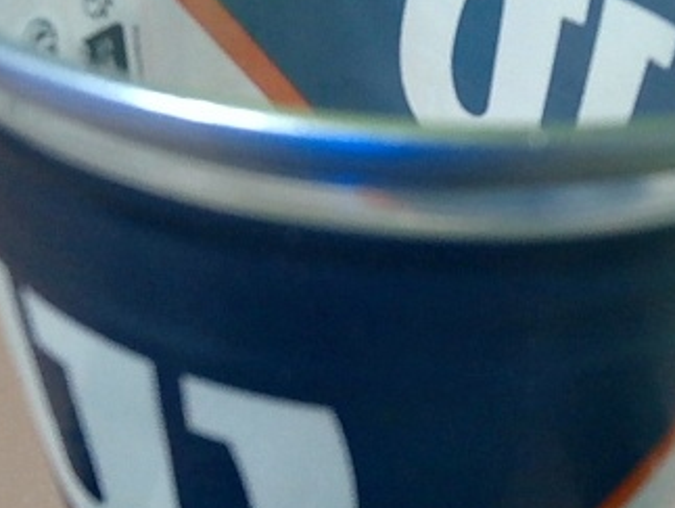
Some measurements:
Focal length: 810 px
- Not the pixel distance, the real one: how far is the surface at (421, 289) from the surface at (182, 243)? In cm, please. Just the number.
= 1.9
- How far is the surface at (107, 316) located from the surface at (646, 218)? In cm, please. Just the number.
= 4.7
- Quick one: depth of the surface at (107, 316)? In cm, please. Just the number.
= 7.3
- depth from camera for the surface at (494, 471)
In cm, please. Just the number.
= 7.3
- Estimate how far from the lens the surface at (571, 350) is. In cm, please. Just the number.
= 6.9
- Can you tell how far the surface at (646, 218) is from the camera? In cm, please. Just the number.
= 6.3
